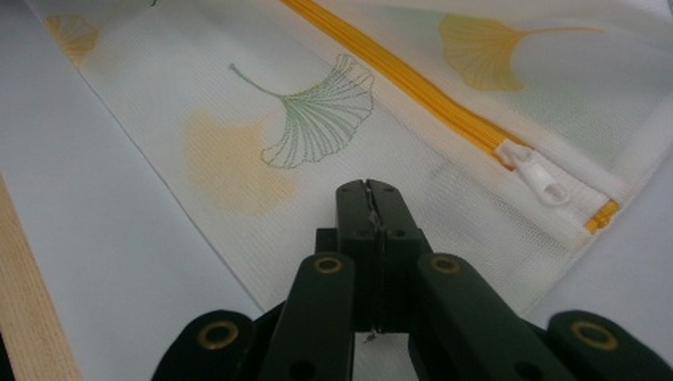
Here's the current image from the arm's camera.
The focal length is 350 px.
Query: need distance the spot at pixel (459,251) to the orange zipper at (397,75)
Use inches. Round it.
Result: About 3 in
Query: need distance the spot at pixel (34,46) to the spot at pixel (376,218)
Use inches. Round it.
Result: About 8 in
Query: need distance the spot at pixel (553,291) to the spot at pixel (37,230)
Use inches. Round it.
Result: About 7 in
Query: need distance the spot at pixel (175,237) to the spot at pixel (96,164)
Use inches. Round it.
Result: About 2 in
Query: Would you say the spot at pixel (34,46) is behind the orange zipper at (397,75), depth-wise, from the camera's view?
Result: Yep
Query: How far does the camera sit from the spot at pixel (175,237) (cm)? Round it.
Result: About 12 cm
